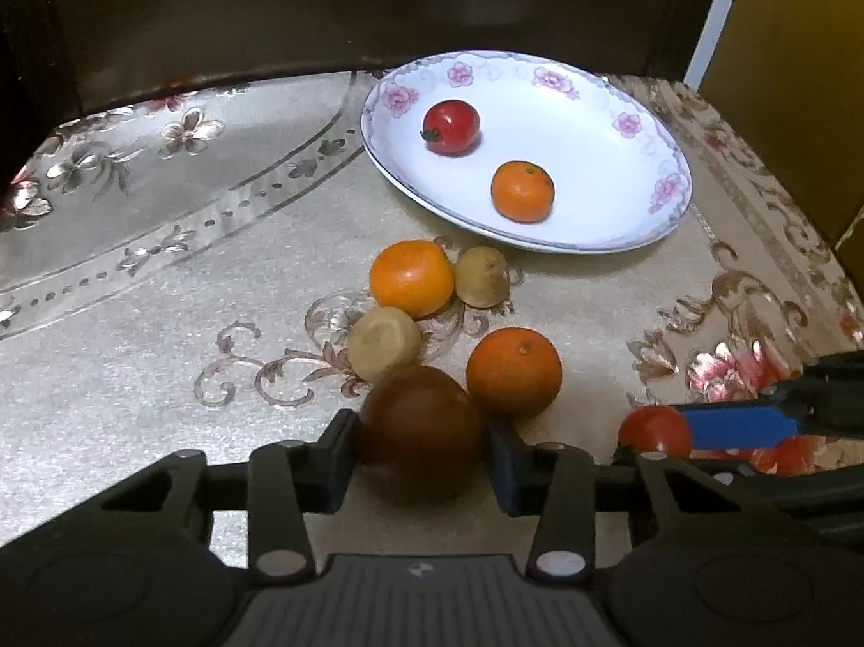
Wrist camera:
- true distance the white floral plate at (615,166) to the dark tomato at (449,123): 4.1 inches
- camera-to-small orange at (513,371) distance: 6.2 inches
